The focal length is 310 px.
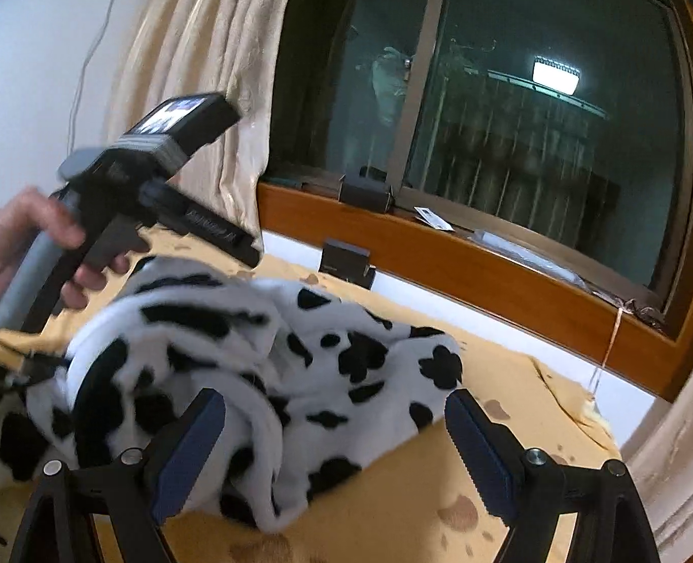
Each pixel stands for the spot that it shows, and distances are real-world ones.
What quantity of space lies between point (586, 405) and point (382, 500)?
0.377m

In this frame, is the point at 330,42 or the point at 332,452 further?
the point at 330,42

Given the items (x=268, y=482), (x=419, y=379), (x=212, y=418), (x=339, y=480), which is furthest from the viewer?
(x=419, y=379)

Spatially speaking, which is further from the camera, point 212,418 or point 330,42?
point 330,42

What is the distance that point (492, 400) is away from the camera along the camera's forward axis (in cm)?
36.7

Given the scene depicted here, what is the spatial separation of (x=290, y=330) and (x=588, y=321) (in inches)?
20.82

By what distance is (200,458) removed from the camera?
0.080 m

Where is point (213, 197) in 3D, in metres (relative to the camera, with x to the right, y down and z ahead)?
(-0.326, -0.214, 0.707)

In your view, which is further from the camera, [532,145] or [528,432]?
[532,145]

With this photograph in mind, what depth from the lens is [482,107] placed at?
589mm

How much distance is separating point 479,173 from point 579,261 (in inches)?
11.51

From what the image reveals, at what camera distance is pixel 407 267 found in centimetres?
60.9

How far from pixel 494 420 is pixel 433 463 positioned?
12.9 cm

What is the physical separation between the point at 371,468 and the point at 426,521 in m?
0.069

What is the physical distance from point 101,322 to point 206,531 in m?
0.148

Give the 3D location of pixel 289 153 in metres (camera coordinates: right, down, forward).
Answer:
(-0.177, -0.407, 0.923)

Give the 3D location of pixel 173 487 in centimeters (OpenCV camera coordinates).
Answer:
(-4.6, 5.5, 6.1)

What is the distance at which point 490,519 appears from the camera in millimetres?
187

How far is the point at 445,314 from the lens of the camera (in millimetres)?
593

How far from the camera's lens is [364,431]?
0.242m

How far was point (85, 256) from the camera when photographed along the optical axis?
15.3cm

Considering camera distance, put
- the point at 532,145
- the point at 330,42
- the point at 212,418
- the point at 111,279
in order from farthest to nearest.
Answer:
the point at 330,42, the point at 532,145, the point at 111,279, the point at 212,418

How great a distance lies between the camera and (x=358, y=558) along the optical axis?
0.147 m
